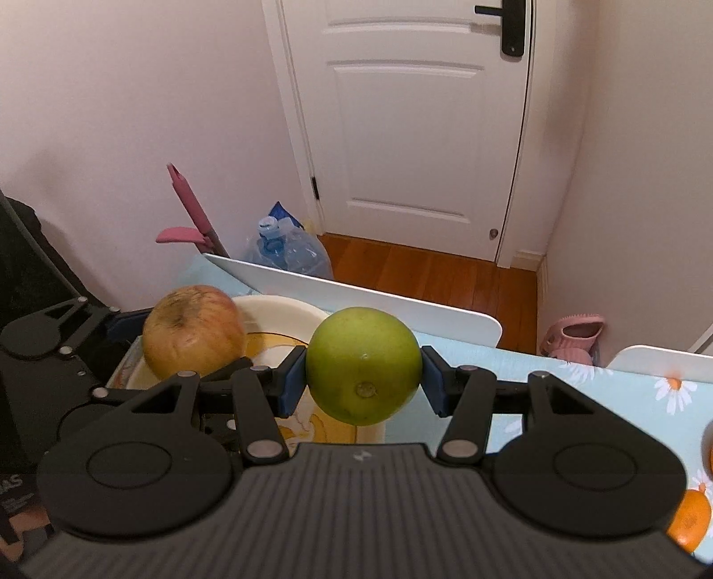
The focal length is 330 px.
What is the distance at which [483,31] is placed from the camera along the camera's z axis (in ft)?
2.280

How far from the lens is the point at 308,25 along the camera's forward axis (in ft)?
2.744

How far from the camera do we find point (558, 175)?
3.032ft

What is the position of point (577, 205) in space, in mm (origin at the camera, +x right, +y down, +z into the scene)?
(654, -204, 833)

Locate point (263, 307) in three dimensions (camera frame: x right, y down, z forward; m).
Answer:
(-0.078, 0.027, 0.260)

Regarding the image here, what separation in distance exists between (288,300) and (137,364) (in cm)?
14.2

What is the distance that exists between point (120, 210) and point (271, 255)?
423 mm

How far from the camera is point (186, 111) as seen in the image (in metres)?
0.702

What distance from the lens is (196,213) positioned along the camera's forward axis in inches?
16.51

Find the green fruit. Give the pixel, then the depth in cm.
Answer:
(363, 367), 11.4 cm

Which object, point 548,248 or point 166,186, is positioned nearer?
point 166,186

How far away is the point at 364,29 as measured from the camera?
805 mm

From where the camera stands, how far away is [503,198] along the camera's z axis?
1.077 meters

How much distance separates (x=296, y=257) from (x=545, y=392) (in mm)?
829

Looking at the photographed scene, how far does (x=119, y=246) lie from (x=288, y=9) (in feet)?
2.863

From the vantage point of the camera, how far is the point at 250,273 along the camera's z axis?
0.283 meters

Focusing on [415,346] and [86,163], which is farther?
[86,163]

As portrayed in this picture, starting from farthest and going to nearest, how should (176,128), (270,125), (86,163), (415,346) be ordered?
(270,125) > (176,128) > (86,163) > (415,346)
